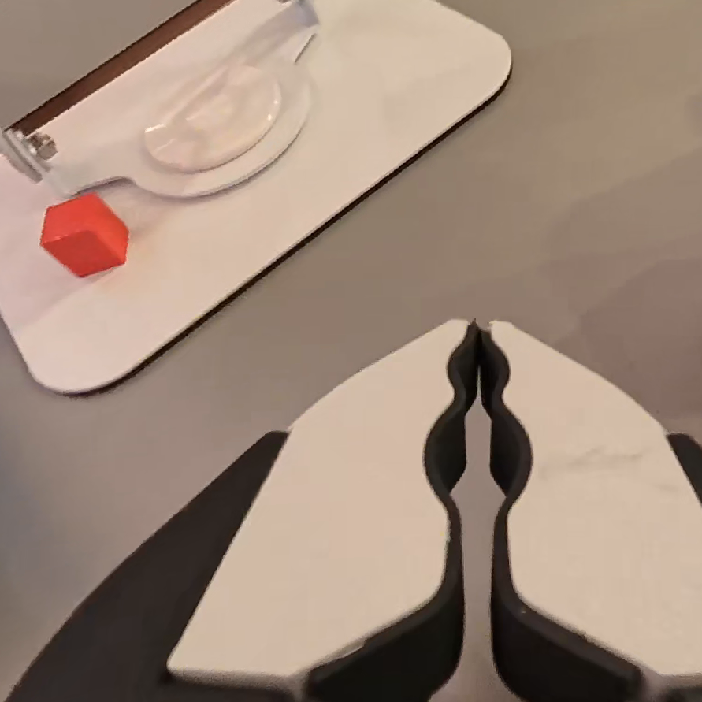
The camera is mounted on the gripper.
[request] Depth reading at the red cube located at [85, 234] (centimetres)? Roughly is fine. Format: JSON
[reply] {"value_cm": 26}
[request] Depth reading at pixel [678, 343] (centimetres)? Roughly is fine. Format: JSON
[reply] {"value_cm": 17}
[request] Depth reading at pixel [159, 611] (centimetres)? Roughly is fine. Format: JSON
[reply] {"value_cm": 7}
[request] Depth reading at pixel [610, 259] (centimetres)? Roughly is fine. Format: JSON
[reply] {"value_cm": 20}
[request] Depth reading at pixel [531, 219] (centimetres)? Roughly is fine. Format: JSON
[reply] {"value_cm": 22}
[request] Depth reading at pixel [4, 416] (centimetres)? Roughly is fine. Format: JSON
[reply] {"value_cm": 26}
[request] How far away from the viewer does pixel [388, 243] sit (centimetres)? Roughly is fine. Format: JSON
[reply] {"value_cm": 24}
